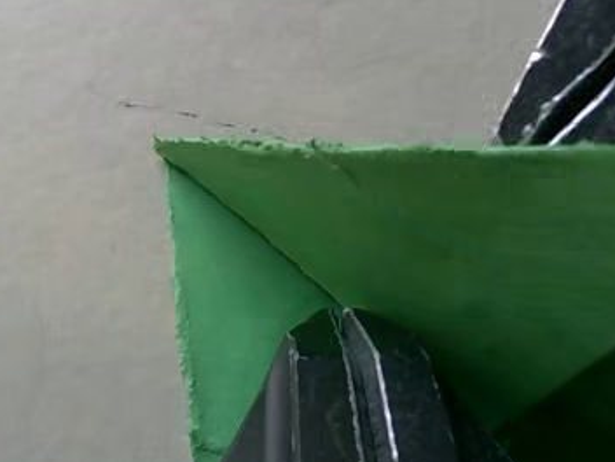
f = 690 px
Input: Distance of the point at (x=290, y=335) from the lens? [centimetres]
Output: roughly 8.4 centimetres
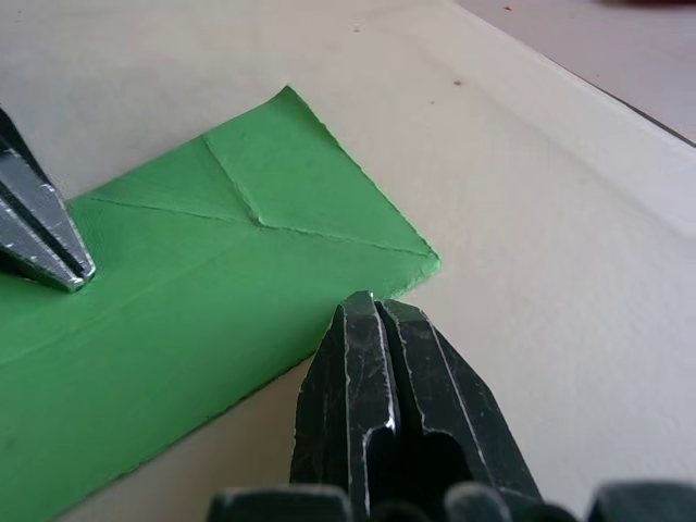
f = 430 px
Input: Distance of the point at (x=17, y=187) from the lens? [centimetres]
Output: roughly 9.4 centimetres
